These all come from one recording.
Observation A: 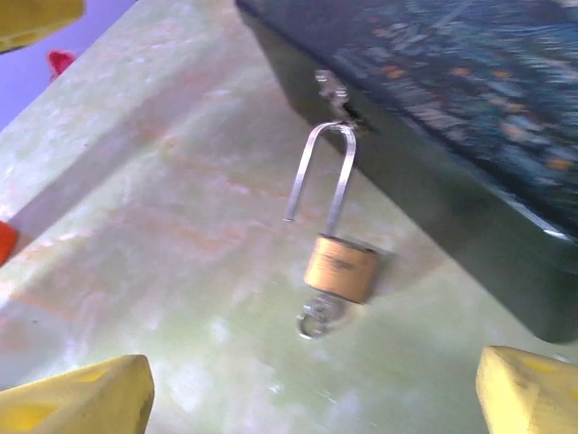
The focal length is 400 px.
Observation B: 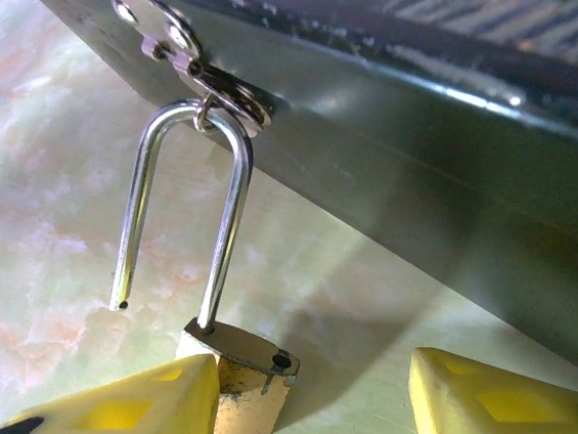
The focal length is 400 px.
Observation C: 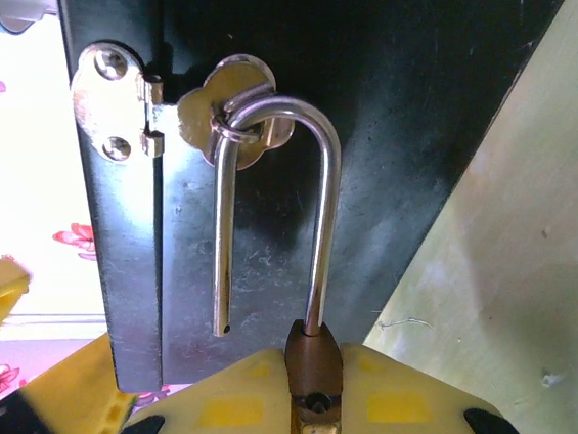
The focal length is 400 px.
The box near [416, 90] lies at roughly 79 millimeters from the camera.
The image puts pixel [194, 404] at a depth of 69 millimeters.
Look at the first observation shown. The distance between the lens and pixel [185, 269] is 253 millimeters.
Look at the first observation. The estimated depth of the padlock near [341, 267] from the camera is 186 millimeters.
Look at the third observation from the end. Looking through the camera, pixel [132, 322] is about 247 millimeters away.
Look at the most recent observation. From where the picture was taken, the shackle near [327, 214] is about 84 millimeters away.
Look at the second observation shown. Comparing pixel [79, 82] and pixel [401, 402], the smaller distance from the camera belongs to pixel [401, 402].
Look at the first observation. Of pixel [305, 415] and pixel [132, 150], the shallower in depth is pixel [305, 415].
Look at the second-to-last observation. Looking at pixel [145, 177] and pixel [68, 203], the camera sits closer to pixel [145, 177].
